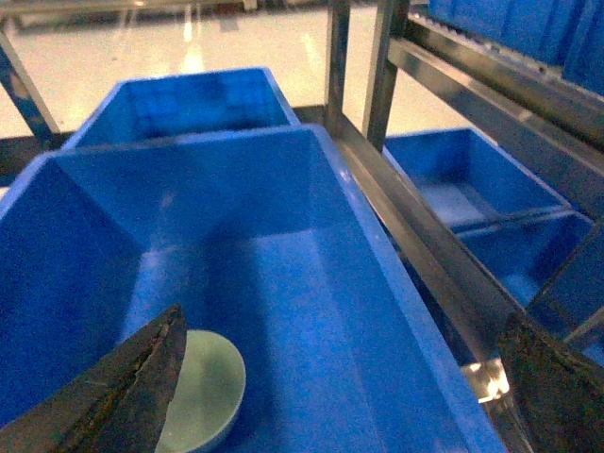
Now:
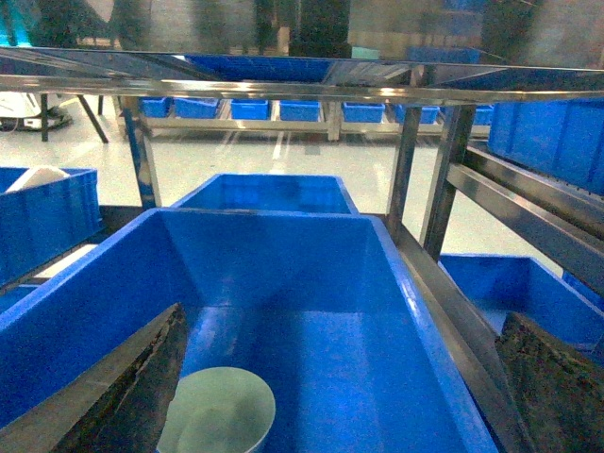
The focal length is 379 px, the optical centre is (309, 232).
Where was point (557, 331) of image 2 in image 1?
[495, 199]
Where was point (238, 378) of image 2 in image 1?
[201, 339]
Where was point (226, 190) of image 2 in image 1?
[136, 101]
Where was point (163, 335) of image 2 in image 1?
on the gripper
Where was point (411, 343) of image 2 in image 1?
[382, 293]
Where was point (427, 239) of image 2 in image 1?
[370, 128]
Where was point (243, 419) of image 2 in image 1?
[213, 377]
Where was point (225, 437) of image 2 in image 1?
[198, 401]
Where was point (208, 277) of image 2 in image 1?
[138, 223]
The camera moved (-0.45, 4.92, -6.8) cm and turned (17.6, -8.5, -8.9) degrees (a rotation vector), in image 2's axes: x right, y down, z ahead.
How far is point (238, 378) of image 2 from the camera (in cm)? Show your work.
Same point in image 1: (201, 339)
Lens distortion: small
With the camera's turn undone = (201, 339) rotated by (-17.6, 8.5, 8.9) degrees = (223, 457)
Disparity in y = 457 - 378 = 79 px
Pixels from centre = 457 - 232 = 225 px
Depth = (focal length * move down - pixels from centre * move ahead) / disparity = (379 * 4.92 - 225 * (-6.8)) / 79 = (1864.68 - (-1530)) / 79 = 3394.68 / 79 = 43.0 cm
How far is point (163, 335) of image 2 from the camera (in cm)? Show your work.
Same point in image 1: it moves with the camera, so can't triangulate
Depth ≈ 8.3 cm
